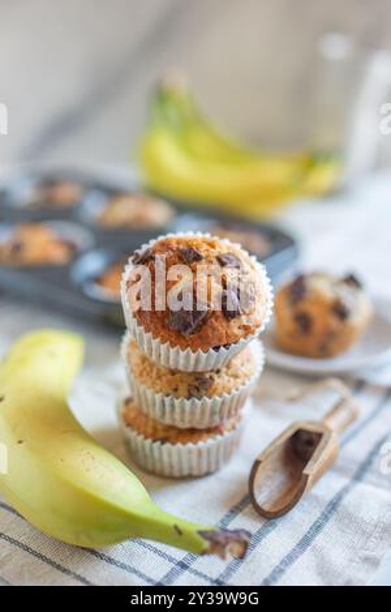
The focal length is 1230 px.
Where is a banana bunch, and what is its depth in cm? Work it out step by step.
Location: (220, 161)
Opposite edges: (142, 137), (325, 192)
Span in the image = sqrt((325 - 142)^2 + (192 - 137)^2) = 191 px
True span: about 15.6 cm
Distance from the camera = focal length * true span / span in the image = 1230 * 15.6 / 191 = 100.5 cm
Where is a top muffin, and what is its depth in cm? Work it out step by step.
Location: (197, 292)
Opposite edges: (124, 281), (269, 303)
Span in the image = sqrt((269 - 124)^2 + (303 - 281)^2) = 147 px
True span: about 7.0 cm
Distance from the camera = focal length * true span / span in the image = 1230 * 7.0 / 147 = 58.6 cm
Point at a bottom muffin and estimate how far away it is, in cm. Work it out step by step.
Location: (177, 444)
Opposite edges: (124, 433), (232, 453)
Span in the image = sqrt((232 - 124)^2 + (453 - 433)^2) = 110 px
True span: about 5.7 cm
Distance from the camera = focal length * true span / span in the image = 1230 * 5.7 / 110 = 63.7 cm
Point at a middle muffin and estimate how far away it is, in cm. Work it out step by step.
Location: (192, 388)
Opposite edges: (132, 388), (252, 386)
Span in the image = sqrt((252 - 132)^2 + (388 - 386)^2) = 120 px
True span: about 6.0 cm
Distance from the camera = focal length * true span / span in the image = 1230 * 6.0 / 120 = 61.5 cm
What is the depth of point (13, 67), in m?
1.061
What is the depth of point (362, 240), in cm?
95.4
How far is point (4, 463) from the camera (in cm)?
58.7
